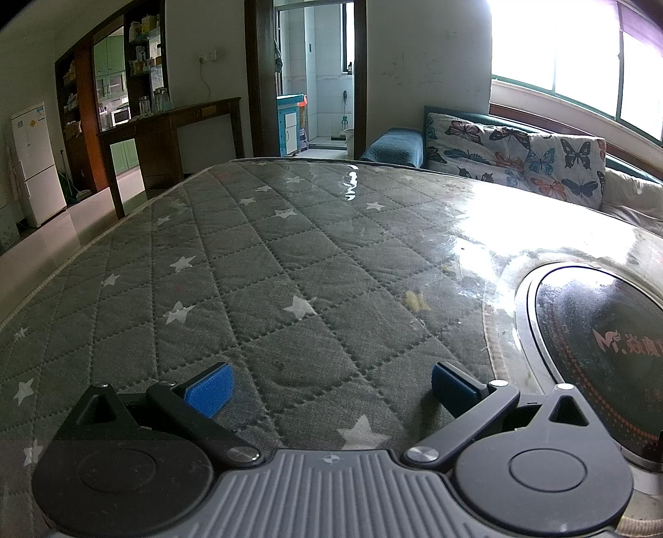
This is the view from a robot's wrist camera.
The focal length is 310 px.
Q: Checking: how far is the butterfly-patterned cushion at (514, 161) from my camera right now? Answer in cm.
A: 138.9 cm
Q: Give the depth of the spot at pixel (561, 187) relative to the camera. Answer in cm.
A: 133.3 cm
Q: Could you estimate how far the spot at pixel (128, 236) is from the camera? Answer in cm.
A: 29.2 cm
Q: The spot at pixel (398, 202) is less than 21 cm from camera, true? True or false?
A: False
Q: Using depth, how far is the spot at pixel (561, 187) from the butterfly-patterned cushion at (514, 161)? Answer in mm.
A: 329 mm
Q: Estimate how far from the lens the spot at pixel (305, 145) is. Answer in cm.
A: 351.8 cm
